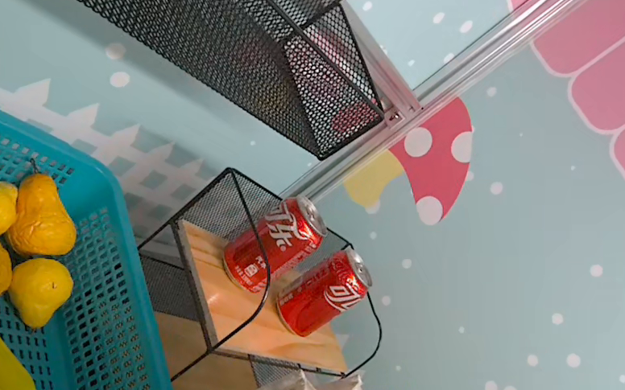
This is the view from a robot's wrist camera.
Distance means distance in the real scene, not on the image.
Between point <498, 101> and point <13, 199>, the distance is 669 mm.
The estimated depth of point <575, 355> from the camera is 700 mm.
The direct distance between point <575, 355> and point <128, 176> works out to 648 mm.
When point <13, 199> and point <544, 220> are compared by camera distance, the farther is point <544, 220>.
